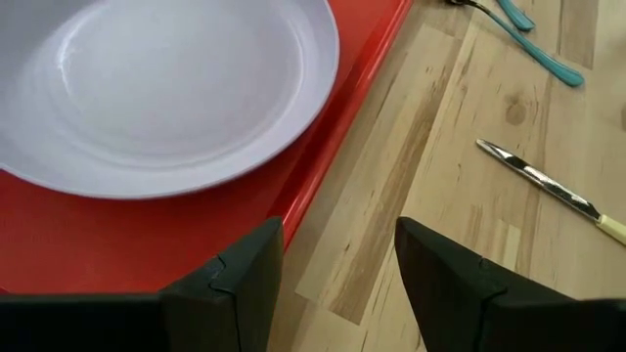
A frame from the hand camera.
[request] Which side of centre would the tray at pixel (85,245) appear on in a copy of this photo wrongly mirrored left-to-right twice, left or right?
[reply] left
[request] Suppose the image is mirrored so that its left and right trade places. Is the tray at pixel (85,245) then on the right or left side?
[reply] right
